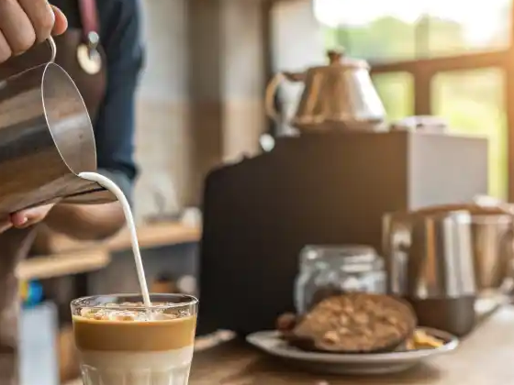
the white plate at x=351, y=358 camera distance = 1.39 metres
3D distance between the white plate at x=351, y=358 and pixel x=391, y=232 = 0.25 metres
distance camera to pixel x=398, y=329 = 1.42 metres
